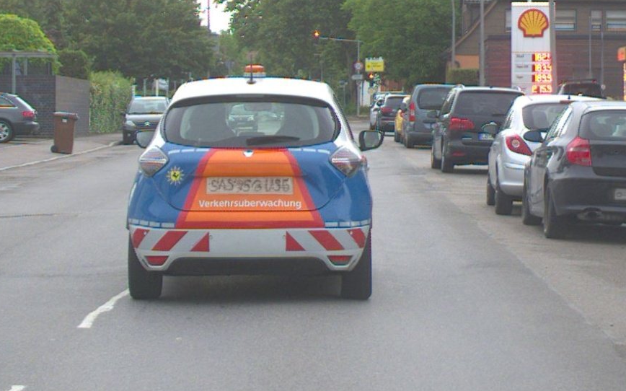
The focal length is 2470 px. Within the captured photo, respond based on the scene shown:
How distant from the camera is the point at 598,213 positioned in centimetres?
2463

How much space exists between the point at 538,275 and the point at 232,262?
3747 millimetres

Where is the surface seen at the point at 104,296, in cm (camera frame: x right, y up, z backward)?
(-146, -70, -1748)

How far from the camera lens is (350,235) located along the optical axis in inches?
644

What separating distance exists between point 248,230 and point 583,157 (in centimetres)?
850

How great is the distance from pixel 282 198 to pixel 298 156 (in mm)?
295

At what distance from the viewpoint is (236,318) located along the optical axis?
15988 millimetres

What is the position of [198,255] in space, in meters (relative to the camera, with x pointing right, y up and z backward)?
(-0.76, -0.39, -16.36)

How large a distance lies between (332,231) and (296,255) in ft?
1.18

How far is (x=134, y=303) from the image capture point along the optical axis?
670 inches

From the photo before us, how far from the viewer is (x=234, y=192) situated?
644 inches

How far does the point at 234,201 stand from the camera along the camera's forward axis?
16345 millimetres

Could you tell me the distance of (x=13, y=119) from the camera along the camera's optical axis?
230 ft

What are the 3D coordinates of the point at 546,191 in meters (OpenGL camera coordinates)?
(2.60, 0.05, -27.55)

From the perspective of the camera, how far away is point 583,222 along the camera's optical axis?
24623 millimetres

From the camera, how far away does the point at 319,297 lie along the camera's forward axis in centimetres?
1728
